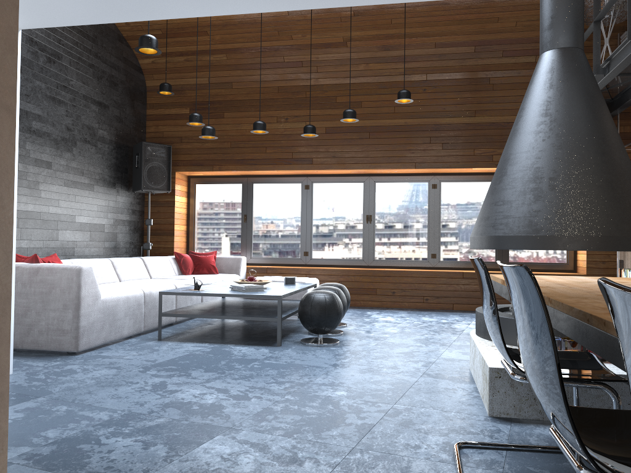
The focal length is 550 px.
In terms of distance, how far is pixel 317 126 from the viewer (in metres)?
7.94

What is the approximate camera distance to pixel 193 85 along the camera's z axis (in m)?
8.30

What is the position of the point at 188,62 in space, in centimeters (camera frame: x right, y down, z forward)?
(-189, -257, 811)

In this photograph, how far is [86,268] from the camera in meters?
4.21

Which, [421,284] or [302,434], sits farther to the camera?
[421,284]

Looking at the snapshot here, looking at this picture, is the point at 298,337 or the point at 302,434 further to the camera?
the point at 298,337

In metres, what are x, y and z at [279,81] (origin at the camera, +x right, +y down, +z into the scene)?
(-0.53, -2.27, 8.05)

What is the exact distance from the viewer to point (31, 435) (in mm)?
2407

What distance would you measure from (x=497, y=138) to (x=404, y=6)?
2157 millimetres

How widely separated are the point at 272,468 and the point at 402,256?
20.5 feet

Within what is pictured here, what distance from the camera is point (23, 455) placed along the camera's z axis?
7.16 ft

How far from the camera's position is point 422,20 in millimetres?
7037

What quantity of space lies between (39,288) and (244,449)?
268 cm

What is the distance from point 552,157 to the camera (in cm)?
341

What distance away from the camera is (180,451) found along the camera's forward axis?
225cm

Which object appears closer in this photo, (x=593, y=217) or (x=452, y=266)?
(x=593, y=217)

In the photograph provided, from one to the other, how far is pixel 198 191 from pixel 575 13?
6.32 m

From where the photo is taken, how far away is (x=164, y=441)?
2363 mm

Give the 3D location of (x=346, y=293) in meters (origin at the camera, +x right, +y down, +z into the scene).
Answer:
(0.33, 0.61, 5.77)

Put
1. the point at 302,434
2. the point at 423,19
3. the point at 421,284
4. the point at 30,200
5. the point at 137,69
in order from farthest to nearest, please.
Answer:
1. the point at 137,69
2. the point at 421,284
3. the point at 423,19
4. the point at 30,200
5. the point at 302,434

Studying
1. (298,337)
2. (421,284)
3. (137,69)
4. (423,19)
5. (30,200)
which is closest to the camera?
(298,337)

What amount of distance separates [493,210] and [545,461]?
1.79 m

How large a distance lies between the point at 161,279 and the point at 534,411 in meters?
4.55
